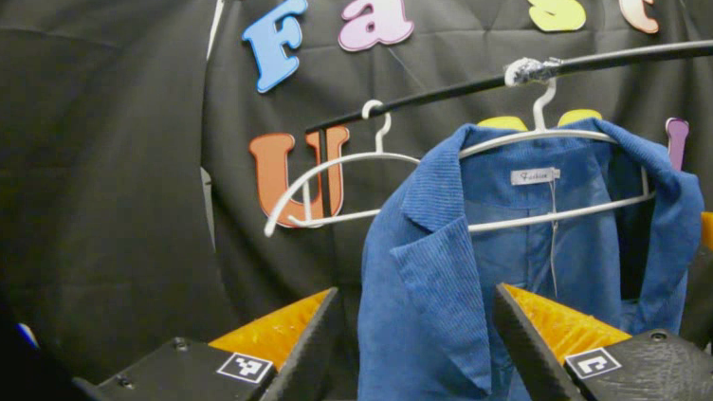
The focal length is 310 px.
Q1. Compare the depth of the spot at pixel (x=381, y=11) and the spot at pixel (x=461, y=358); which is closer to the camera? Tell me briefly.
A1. I'd say the spot at pixel (x=461, y=358).

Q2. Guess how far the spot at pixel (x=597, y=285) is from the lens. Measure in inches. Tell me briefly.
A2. 9.5 inches from the camera.

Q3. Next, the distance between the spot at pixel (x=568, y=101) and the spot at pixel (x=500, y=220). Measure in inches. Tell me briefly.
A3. Close to 22.5 inches.

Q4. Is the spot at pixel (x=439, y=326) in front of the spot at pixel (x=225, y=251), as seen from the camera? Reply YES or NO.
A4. YES.

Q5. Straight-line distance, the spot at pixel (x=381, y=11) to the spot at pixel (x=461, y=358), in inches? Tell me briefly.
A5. 35.8 inches or so.

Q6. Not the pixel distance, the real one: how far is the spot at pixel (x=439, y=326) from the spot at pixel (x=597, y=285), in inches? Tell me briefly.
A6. It's about 7.2 inches.

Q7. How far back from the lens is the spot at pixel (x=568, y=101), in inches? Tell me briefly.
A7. 22.8 inches, roughly.

